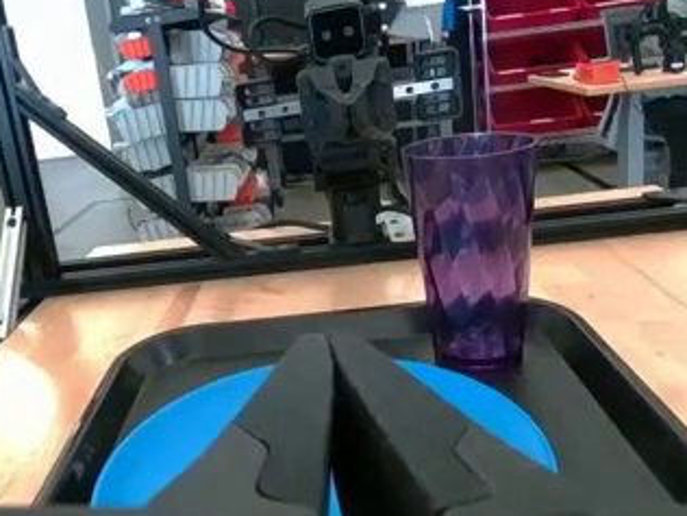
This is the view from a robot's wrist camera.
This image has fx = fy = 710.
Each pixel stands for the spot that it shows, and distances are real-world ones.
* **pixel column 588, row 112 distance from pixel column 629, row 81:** 142.1 cm.
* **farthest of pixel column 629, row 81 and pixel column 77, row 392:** Pixel column 629, row 81.
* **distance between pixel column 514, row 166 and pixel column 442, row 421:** 40.6 cm.
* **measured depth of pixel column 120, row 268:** 74.3 cm.
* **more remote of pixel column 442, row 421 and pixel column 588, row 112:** Pixel column 588, row 112.
